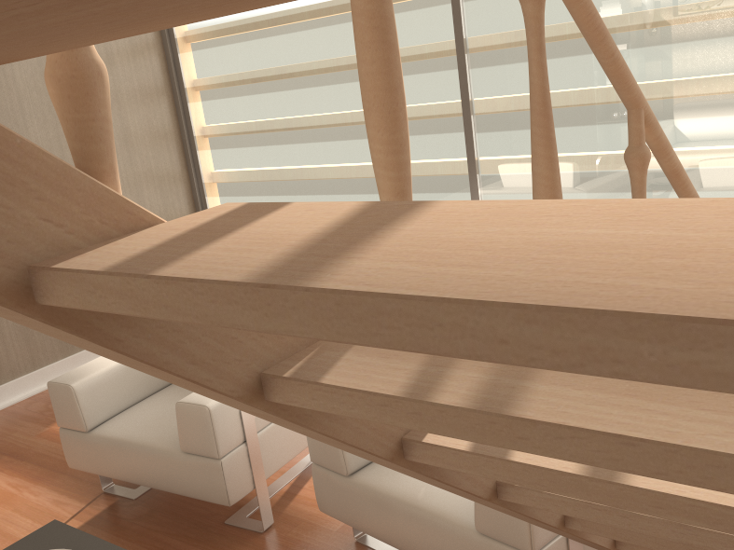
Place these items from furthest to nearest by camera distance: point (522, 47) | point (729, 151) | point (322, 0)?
point (322, 0) → point (522, 47) → point (729, 151)

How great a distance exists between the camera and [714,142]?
3.63 metres

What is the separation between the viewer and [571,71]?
3908 mm

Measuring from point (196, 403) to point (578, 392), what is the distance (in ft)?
7.49

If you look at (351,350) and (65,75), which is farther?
(351,350)

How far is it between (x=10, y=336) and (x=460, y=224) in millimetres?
4667

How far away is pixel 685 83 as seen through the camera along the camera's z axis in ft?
11.9

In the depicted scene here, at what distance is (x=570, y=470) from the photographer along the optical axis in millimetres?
881

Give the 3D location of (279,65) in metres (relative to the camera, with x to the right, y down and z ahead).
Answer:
(-0.53, -1.25, 4.96)

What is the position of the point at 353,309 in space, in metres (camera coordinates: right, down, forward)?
(-0.01, 0.02, 0.42)

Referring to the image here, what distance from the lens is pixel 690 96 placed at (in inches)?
143

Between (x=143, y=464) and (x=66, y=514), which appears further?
(x=66, y=514)

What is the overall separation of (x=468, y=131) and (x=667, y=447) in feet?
12.6

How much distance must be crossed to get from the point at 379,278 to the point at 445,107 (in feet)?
13.3

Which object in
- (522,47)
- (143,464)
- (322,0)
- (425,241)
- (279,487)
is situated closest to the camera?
(425,241)

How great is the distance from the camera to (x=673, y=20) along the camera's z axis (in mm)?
3590

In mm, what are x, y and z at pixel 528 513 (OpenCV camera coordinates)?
(253, 374, 1302)

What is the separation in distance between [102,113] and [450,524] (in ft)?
6.10

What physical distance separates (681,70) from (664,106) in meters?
0.16

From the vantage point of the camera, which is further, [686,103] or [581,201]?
[686,103]

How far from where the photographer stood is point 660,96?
146 inches

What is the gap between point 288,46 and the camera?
4.88 metres

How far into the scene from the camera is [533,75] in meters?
1.32
